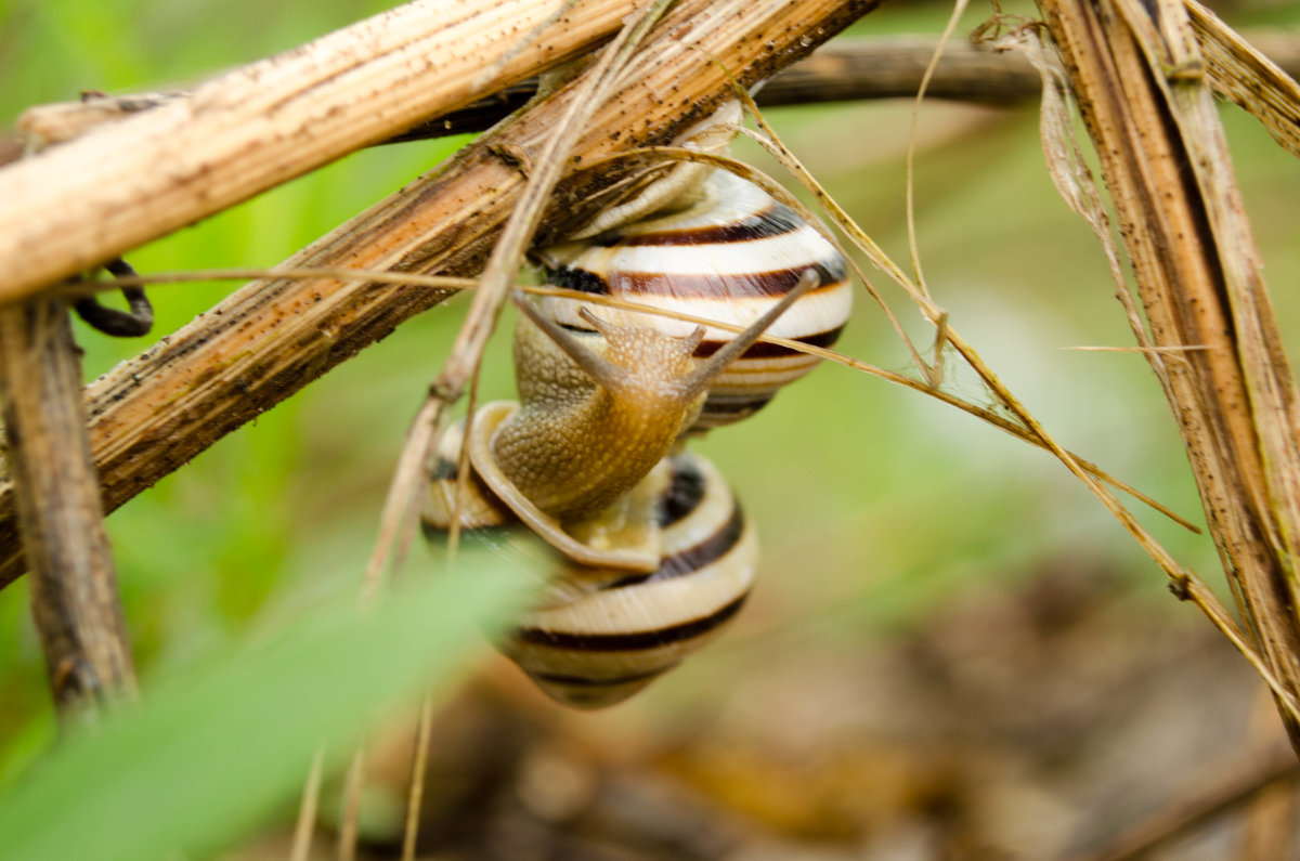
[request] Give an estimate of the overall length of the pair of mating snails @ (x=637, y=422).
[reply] About 0.035 m.
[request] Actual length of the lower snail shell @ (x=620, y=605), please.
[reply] About 0.022 m.
